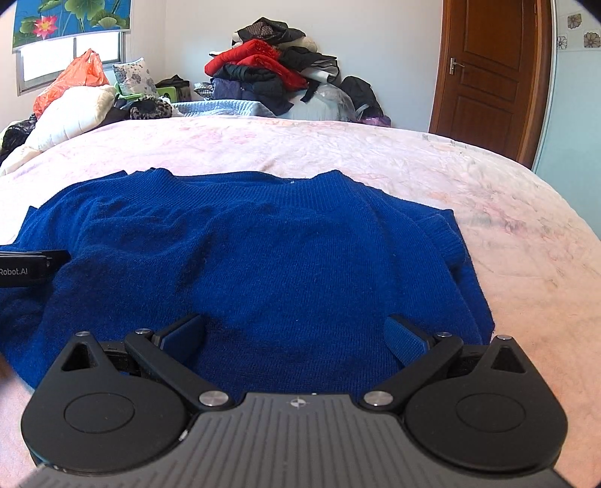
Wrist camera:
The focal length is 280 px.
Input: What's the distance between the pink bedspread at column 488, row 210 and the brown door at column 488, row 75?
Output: about 225.1 centimetres
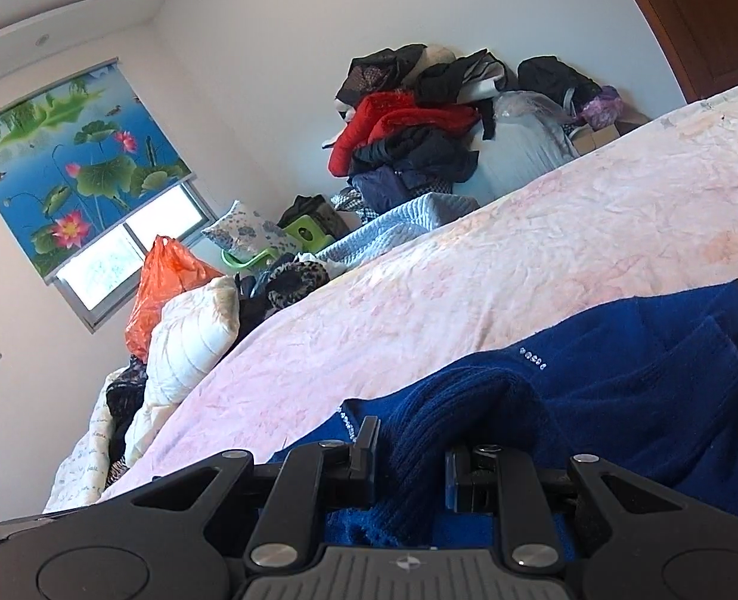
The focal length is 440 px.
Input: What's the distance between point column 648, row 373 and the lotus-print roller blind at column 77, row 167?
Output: about 293.5 centimetres
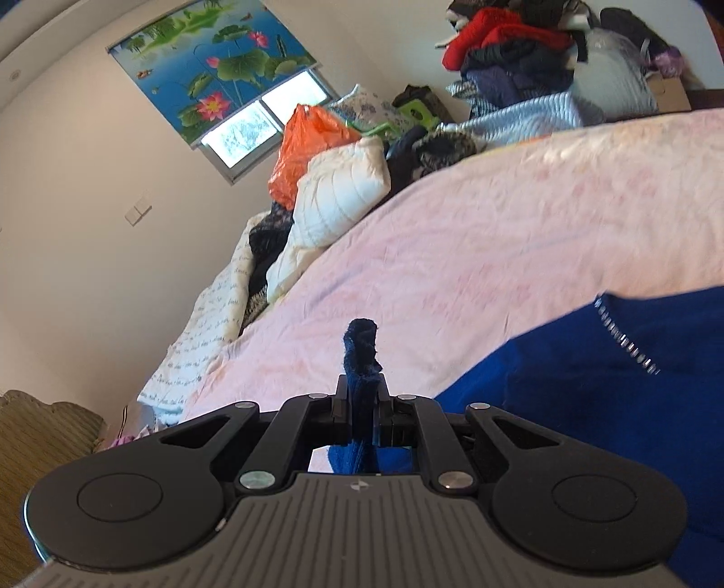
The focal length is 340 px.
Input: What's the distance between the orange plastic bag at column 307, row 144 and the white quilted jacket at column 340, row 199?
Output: about 43.0 centimetres
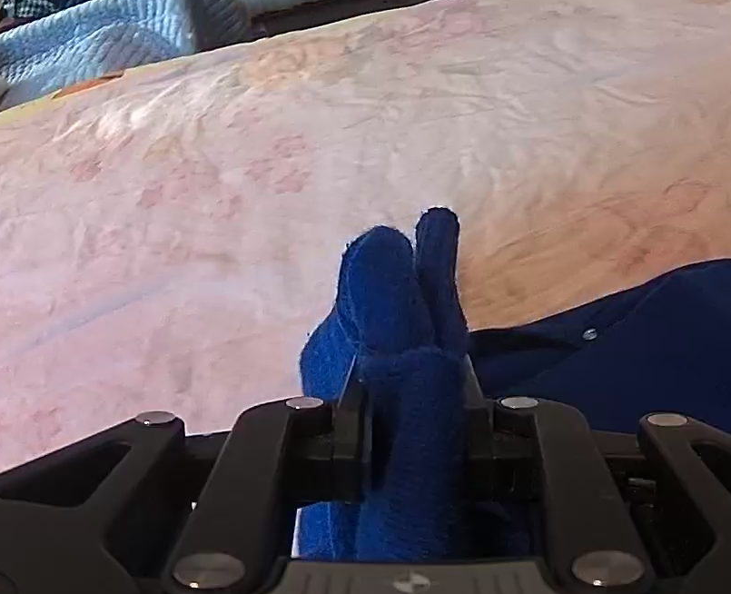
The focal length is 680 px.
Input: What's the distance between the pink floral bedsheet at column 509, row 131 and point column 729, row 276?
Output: about 18.4 centimetres
